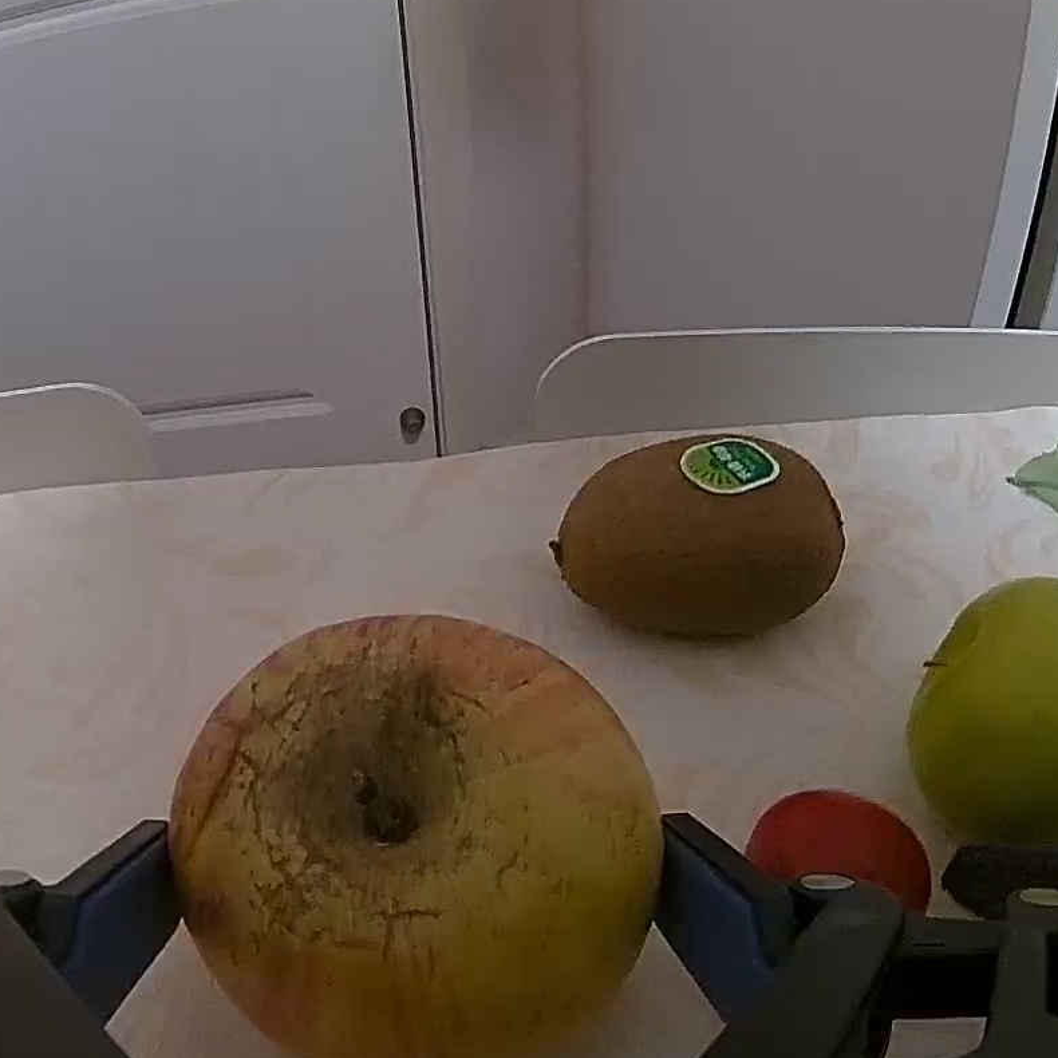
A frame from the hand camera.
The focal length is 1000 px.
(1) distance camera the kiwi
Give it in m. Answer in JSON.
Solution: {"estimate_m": 0.205}
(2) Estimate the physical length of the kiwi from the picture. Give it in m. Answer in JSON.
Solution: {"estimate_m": 0.063}
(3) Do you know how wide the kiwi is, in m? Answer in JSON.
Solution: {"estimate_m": 0.044}
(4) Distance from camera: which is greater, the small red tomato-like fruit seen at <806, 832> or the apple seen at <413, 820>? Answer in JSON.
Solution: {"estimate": "small red tomato-like fruit"}
